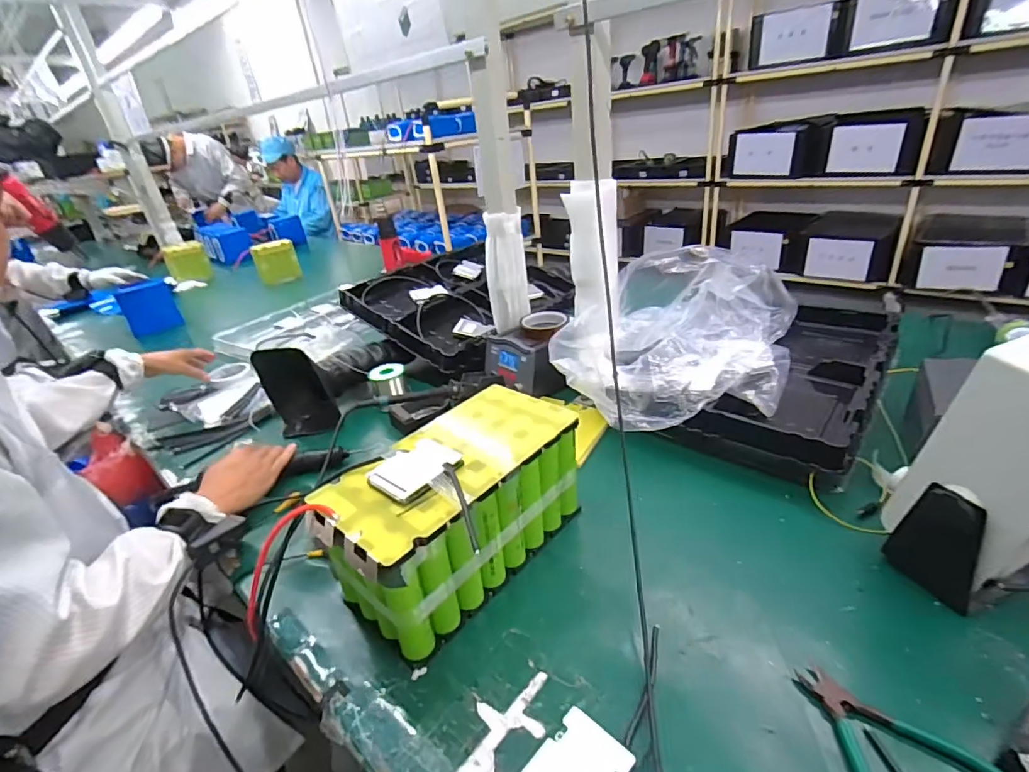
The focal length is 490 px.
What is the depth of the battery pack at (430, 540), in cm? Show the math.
Opposite edges: (348, 606), (558, 403)
Real size ≈ 32.7 cm
Size in pixels = √((558 − 348)² + (606 − 403)²) = 292 px
Depth = focal length × real size ÷ size in pixels = 490 × 32.7 ÷ 292 = 54.9 cm
